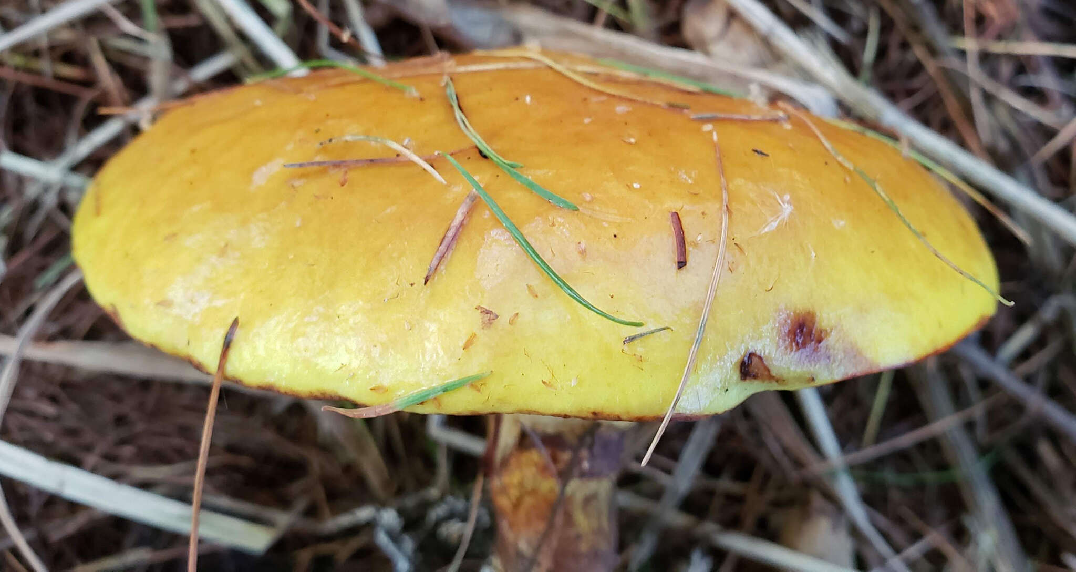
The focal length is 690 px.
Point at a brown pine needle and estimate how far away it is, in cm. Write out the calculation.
Location: (707, 305)
Endpoints: (645, 463), (716, 134)
Size in pixels = √((716 - 645)² + (463 - 134)²) = 337 px
Physical size ≈ 3.7 cm
Depth = focal length · physical size / size in pixels = 690 · 3.7 / 337 = 7.6 cm
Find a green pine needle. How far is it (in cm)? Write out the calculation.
Location: (529, 248)
Endpoints: (437, 153), (639, 325)
Size in pixels = √((639 - 437)² + (325 - 153)²) = 265 px
Physical size ≈ 2.9 cm
Depth = focal length · physical size / size in pixels = 690 · 2.9 / 265 = 7.6 cm
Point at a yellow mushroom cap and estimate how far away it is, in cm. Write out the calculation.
Location: (486, 292)
Endpoints: (80, 221), (996, 273)
Size in pixels = √((996 - 80)² + (273 - 221)²) = 917 px
Physical size ≈ 10.9 cm
Depth = focal length · physical size / size in pixels = 690 · 10.9 / 917 = 8.2 cm
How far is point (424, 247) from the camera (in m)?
0.077
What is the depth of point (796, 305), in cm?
8.0
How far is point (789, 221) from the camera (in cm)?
8.3
